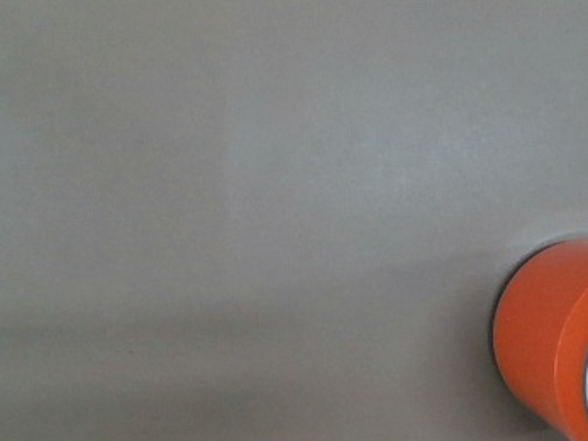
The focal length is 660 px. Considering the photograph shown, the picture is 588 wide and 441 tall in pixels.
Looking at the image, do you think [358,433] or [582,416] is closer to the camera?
[582,416]

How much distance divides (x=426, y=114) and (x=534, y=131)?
104mm

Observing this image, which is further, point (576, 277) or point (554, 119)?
point (554, 119)

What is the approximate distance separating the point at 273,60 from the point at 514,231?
0.278 m

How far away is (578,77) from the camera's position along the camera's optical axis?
611mm

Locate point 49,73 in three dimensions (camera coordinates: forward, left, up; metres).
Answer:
(0.628, 0.223, 0.133)

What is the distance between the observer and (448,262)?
622 millimetres

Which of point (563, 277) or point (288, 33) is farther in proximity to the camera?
point (288, 33)

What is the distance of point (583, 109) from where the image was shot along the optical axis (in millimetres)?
612

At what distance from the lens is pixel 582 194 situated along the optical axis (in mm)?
615

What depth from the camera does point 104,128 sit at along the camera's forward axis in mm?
628

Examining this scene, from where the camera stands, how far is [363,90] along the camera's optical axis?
2.030 feet

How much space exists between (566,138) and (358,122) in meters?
0.198

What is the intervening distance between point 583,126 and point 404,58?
0.597 feet

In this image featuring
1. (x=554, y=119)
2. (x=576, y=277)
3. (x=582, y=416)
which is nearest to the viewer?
(x=582, y=416)

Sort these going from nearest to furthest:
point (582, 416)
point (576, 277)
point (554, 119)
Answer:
point (582, 416) → point (576, 277) → point (554, 119)

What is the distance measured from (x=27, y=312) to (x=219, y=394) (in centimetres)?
19.8

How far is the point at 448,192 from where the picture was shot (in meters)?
0.619

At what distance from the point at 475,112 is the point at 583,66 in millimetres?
111

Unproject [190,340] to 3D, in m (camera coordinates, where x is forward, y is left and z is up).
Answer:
(0.632, 0.099, -0.116)

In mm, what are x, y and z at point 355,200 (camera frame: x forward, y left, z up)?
(622, -58, 17)

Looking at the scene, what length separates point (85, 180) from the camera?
2.067 feet

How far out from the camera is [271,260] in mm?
627
